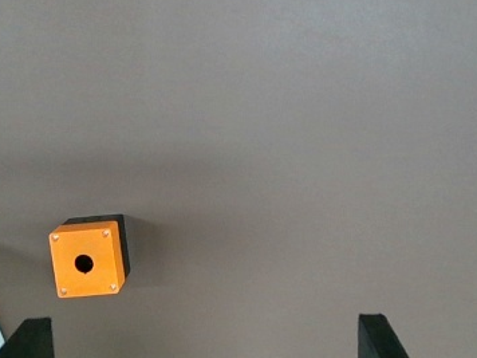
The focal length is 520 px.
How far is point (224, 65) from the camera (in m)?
0.617
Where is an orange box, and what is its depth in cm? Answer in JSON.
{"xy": [90, 246], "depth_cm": 58.3}
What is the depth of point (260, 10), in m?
0.608
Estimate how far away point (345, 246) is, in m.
0.642
